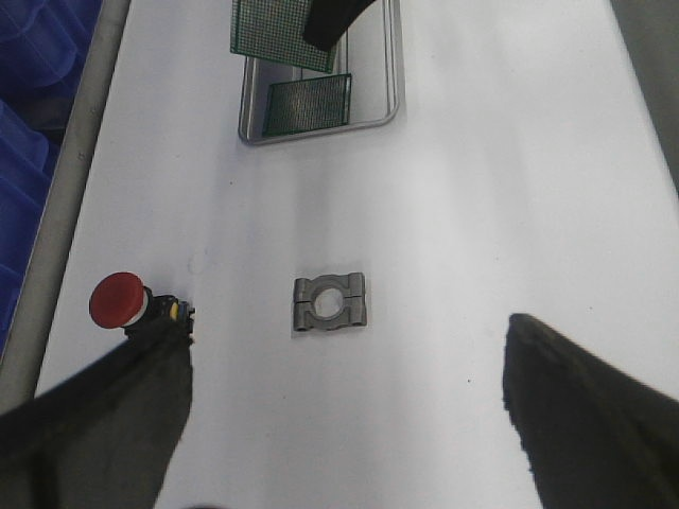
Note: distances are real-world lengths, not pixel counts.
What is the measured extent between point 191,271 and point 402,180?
188 mm

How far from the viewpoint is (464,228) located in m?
0.385

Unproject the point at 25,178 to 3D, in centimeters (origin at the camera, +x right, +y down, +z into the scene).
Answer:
(-26.7, -4.4, 44.5)

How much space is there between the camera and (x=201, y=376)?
0.388 meters

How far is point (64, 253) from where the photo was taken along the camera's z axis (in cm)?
46.9

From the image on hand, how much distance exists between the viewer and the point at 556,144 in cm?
39.5

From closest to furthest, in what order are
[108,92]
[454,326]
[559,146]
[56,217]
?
[454,326] → [559,146] → [56,217] → [108,92]

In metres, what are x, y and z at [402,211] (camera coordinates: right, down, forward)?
(0.049, -0.015, 0.404)

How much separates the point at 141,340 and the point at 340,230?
0.320 meters

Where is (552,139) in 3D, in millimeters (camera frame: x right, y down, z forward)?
(161, -70, 398)

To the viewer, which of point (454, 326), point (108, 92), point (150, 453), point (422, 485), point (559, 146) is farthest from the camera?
point (108, 92)

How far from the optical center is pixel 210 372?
1.270 feet

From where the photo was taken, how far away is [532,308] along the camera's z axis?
348 mm

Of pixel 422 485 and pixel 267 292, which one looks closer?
pixel 422 485

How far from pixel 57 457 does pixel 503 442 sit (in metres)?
0.302

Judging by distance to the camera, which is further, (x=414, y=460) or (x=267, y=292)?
(x=267, y=292)

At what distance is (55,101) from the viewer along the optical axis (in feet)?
1.670

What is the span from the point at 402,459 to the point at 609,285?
17.4cm

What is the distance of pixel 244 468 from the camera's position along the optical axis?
0.351 metres

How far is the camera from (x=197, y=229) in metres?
0.447

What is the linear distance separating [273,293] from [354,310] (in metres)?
0.072

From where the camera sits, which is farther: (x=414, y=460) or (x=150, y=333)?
(x=414, y=460)

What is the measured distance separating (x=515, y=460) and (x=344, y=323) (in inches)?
5.31
